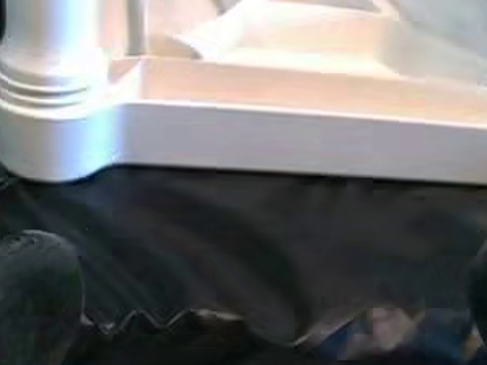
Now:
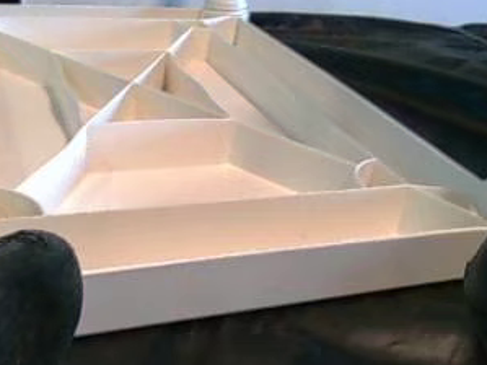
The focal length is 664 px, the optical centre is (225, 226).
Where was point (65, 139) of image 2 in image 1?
[222, 14]
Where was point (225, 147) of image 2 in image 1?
[374, 36]
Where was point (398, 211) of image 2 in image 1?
out of view
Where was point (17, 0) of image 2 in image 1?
out of view
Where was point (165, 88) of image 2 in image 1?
out of view
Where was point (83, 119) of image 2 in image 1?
out of view
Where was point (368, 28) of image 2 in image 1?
out of view
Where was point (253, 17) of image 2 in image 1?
out of view
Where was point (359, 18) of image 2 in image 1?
out of view
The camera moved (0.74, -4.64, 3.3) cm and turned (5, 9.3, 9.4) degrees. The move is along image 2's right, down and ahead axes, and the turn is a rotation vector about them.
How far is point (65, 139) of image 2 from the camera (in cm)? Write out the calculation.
Match in image 1: (222, 14)
Lens distortion: small
Without the rotation = (222, 14) rotated by (-5, -9.3, -9.4) degrees = (85, 85)
Disparity in y = 85 - 139 = -54 px
Pixels from centre = 85 - 226 = -141 px
Depth = (focal length * move down - pixels from centre * move ahead) / disparity = (664 * (-4.64) - (-141) * 3.3) / (-54) = (-3080.96 - (-465.3)) / (-54) = -2615.66 / (-54) = 48.4 cm
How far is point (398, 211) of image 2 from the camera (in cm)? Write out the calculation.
Match in image 1: out of view, so can't triangulate
Estimated depth ≈ 40.7 cm
